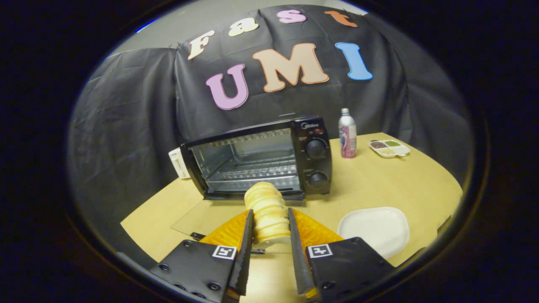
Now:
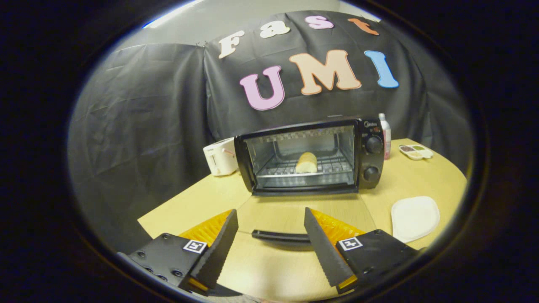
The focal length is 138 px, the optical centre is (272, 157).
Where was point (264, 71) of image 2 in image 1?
[228, 70]
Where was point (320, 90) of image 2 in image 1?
[283, 86]
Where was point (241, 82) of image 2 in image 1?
[207, 83]
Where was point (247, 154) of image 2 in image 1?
[194, 161]
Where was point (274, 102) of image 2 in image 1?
[238, 101]
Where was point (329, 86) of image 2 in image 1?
[293, 82]
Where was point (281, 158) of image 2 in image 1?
[239, 159]
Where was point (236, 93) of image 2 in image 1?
[203, 94]
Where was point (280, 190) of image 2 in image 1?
[228, 194]
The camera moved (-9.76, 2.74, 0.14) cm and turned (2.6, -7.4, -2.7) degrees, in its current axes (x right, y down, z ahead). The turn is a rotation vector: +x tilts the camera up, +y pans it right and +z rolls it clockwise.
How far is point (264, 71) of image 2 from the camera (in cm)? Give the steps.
Same point in image 1: (228, 70)
Lens distortion: too large to triangulate
Depth ~ 67.8 cm
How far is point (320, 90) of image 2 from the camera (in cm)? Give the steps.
Same point in image 1: (283, 86)
Lens distortion: too large to triangulate
Depth ~ 62.0 cm
